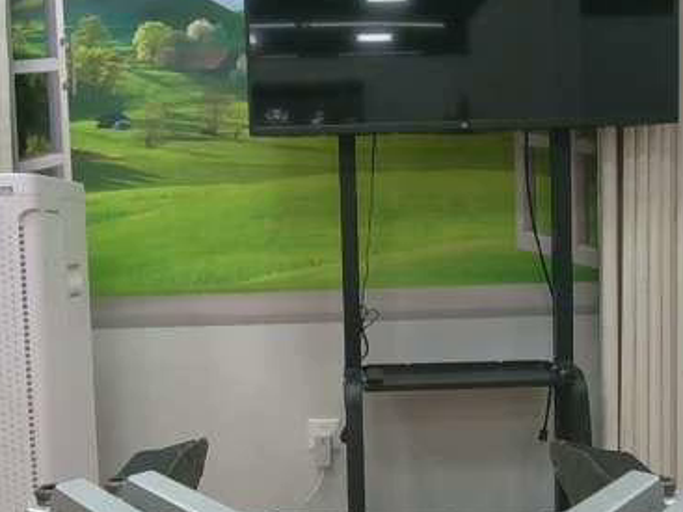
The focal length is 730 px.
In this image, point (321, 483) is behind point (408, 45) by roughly 0.3 m.
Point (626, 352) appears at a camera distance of 1.7 m.
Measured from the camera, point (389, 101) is 1.6 m away.
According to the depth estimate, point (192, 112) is 1.9 m from the camera.
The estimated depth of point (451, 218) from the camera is 1.9 m.
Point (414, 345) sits 1.9 m from the camera.
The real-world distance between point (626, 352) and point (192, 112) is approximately 1.3 m.
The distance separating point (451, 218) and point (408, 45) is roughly 0.5 m.
